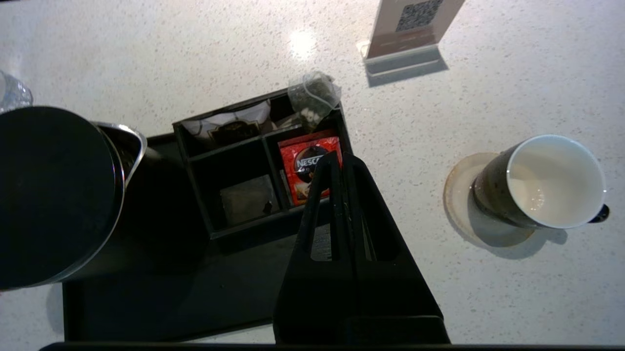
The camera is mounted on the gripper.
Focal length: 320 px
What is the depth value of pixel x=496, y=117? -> 41.1 cm.
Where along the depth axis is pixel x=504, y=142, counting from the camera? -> Close to 40.5 cm.
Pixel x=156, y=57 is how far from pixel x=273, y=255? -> About 31.2 cm, straight-line.
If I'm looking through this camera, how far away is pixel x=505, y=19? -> It's roughly 43.7 cm from the lens.
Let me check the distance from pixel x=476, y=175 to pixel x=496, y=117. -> approx 8.4 cm
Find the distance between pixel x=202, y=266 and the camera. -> Close to 39.7 cm.
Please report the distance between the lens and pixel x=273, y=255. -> 39.5 cm, roughly.
